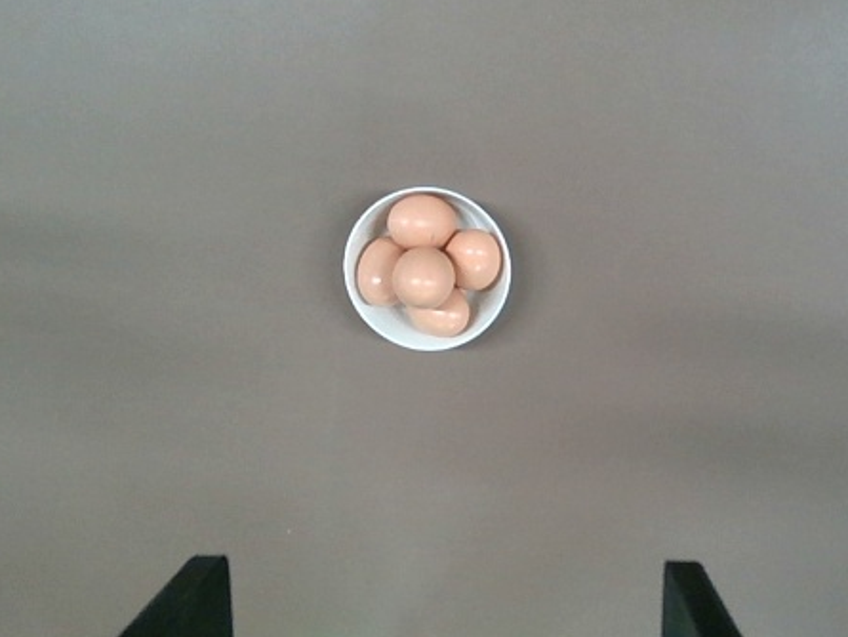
L/R of the brown egg at (x=418, y=220) w.r.t. gripper: left
fingertips to the bowl at (x=389, y=323): 39.5 cm
distance camera to the brown egg at (x=418, y=220): 51.8 cm
Wrist-cam up/down from the tool axis toward the brown egg at (x=418, y=220): up
